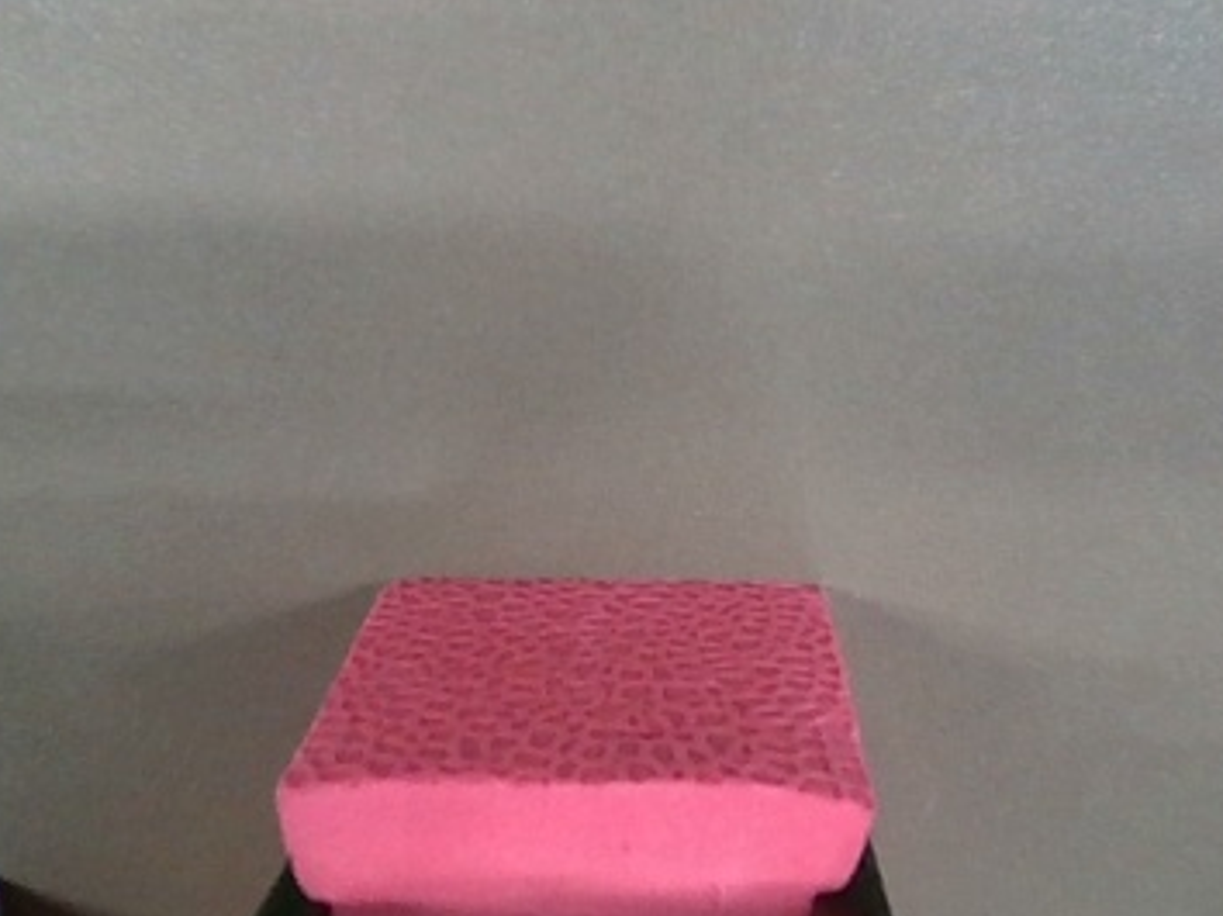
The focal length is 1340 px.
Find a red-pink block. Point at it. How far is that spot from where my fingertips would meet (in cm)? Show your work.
Where the fingertips would meet: pixel (587, 869), depth: about 16.4 cm
Red-pink block: pixel (523, 741), depth: about 13.5 cm
Ahead = object depth - fingertip depth = 13.5 - 16.4 = -2.9 cm
Right of the fingertips: about -0.5 cm
Down from the fingertips: about -2.3 cm
Total distance = sqrt(ahead^2 + right^2 + down^2) = sqrt((-2.9)^2 + (-0.5)^2 + (-2.3)^2) = 3.7 cm
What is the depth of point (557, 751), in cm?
13.2
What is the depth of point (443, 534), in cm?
18.3
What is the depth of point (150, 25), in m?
0.168
